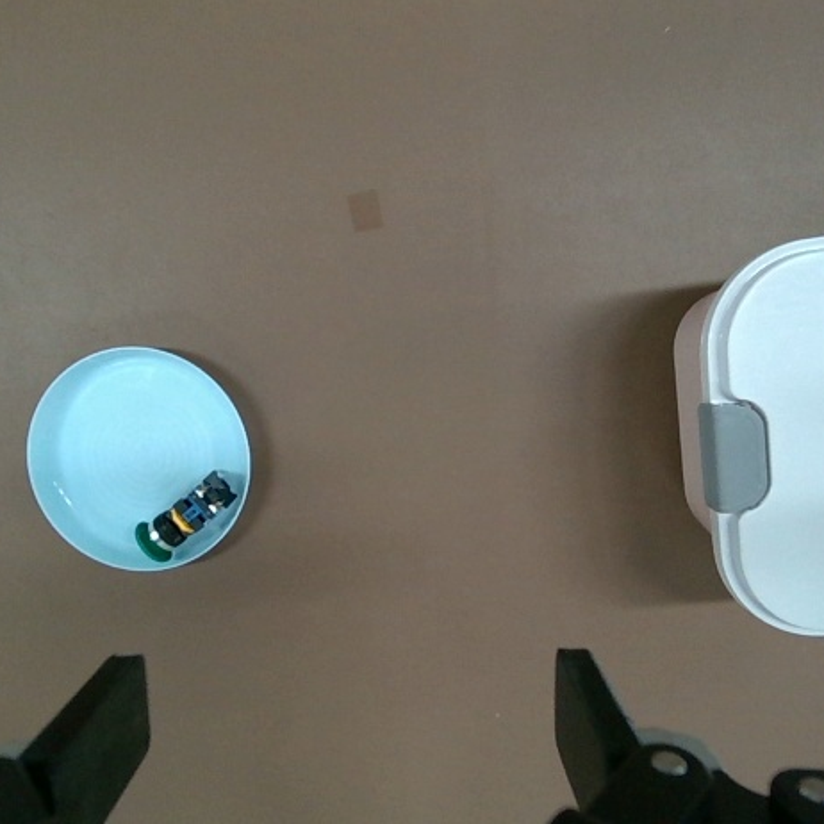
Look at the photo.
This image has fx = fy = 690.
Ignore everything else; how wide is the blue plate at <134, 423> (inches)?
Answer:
7.3
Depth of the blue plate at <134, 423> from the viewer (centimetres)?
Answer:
57.1
